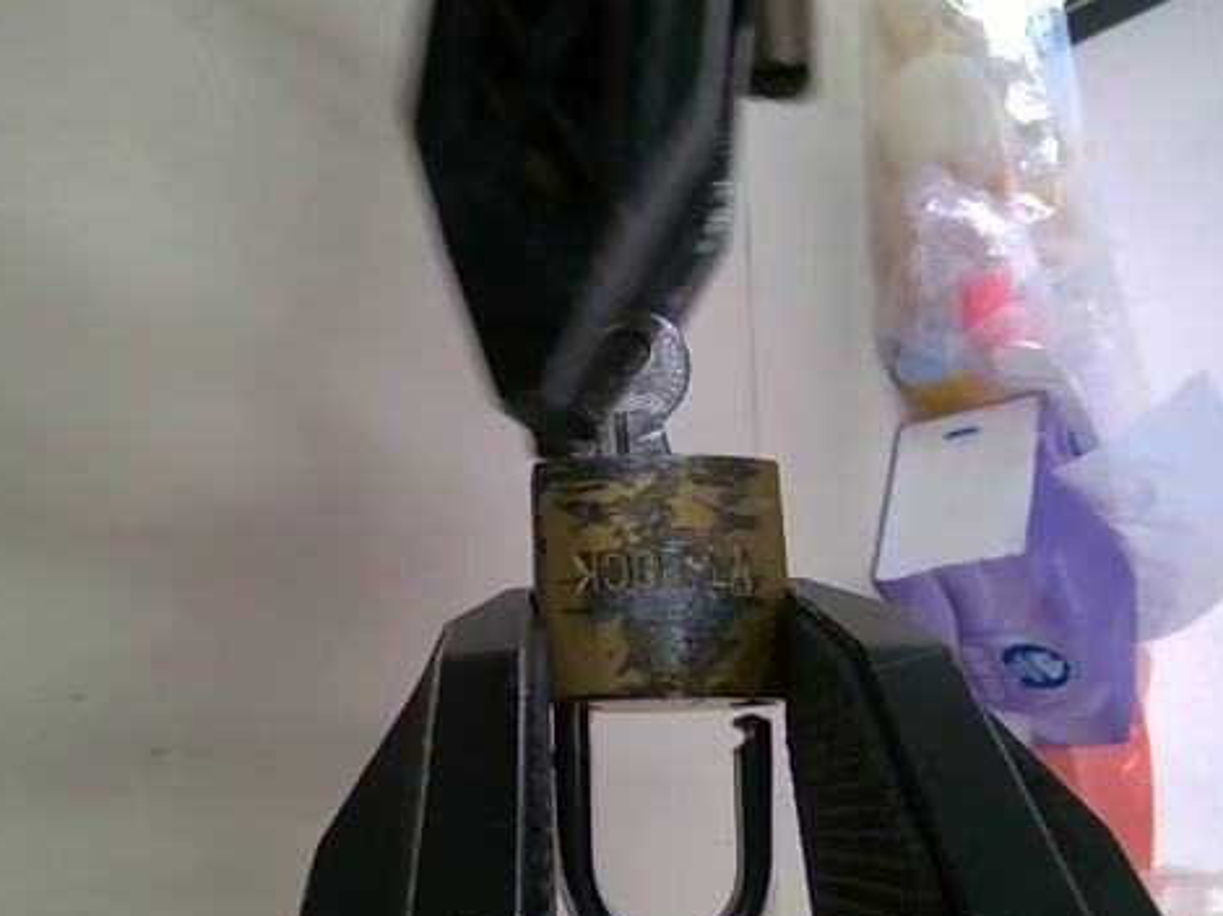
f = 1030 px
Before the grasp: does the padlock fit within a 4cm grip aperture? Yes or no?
Yes
